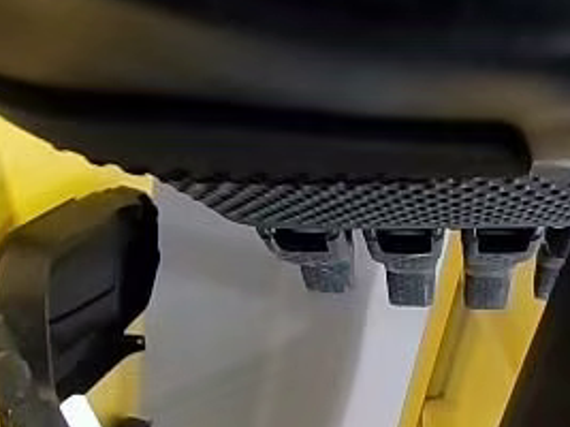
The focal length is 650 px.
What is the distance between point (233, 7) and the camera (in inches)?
2.47

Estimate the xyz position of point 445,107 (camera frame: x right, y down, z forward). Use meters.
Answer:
(0.015, -0.010, 0.064)

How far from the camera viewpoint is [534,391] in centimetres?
6.7

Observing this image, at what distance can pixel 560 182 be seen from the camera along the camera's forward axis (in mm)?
79

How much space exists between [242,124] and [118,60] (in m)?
0.01

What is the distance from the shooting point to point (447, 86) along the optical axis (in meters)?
0.06

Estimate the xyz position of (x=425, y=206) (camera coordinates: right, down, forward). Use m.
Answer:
(0.019, -0.001, 0.091)

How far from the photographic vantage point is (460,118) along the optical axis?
2.54 inches

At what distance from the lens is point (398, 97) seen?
6.4cm

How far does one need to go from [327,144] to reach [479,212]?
0.103 ft

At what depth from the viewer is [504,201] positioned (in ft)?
0.29

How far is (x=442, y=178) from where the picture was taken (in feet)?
0.23

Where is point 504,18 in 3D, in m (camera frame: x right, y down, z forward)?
(0.018, -0.016, 0.056)

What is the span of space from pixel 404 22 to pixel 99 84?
1.21 inches

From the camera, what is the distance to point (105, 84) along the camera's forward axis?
73 mm
